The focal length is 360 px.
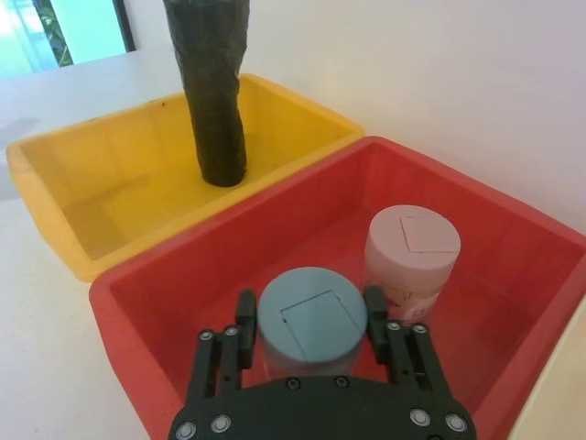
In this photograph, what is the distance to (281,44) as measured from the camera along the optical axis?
413mm

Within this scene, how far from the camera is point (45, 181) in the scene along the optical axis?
1.012 ft

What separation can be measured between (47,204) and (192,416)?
20.0 cm

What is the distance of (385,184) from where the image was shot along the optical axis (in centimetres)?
30.6

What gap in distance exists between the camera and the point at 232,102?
30.2 cm

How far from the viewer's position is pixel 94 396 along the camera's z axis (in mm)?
218

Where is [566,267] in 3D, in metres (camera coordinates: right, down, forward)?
(0.170, 0.030, 0.223)

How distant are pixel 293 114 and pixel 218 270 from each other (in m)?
0.188

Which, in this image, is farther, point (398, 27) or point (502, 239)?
point (398, 27)

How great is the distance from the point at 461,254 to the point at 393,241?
114 mm

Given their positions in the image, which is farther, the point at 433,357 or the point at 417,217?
the point at 417,217

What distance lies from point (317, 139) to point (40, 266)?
0.851 feet

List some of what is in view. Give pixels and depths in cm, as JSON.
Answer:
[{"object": "blue-lidded jar", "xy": [311, 316], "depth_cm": 16.1}, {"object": "pink-lidded jar", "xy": [411, 243], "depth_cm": 19.2}]

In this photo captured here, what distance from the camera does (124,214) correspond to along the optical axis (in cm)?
33.0

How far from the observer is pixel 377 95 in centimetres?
35.2

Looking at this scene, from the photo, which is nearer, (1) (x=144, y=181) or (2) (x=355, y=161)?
(2) (x=355, y=161)

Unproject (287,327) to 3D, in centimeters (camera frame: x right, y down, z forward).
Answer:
(-0.3, 4.7, 15.8)

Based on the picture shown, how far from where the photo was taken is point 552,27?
0.232m
